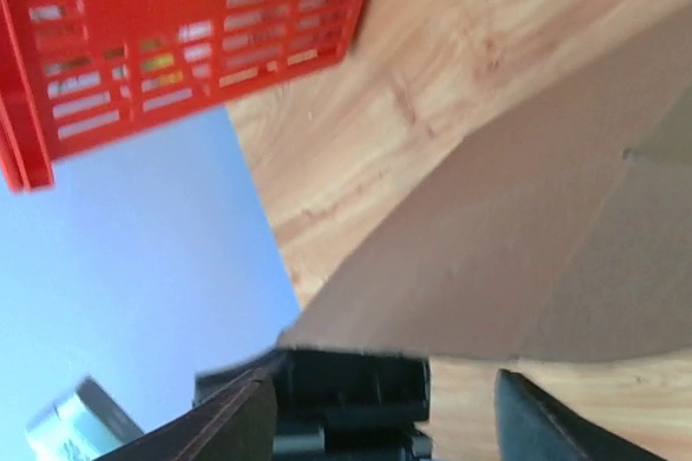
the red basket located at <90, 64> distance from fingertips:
261 millimetres
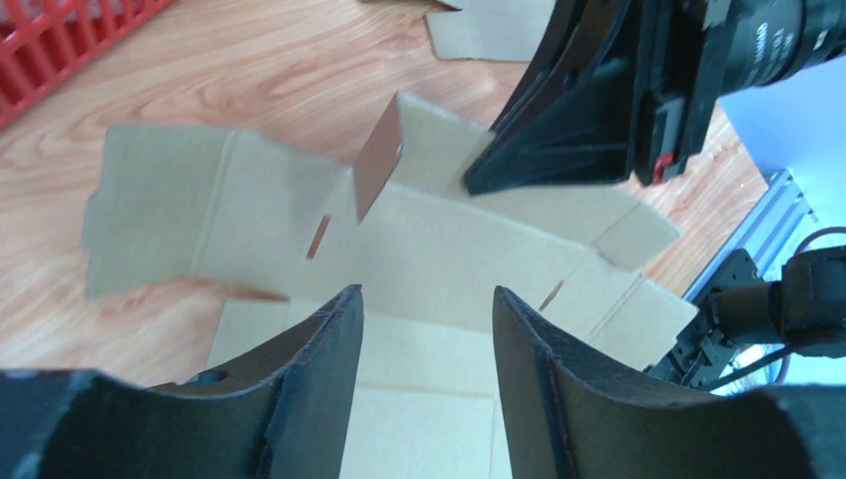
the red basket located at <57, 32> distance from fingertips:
235 millimetres
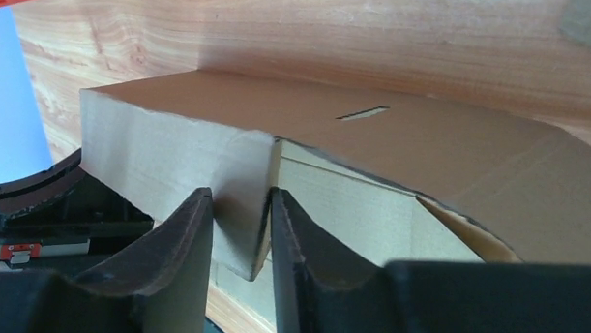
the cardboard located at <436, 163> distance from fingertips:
71 millimetres
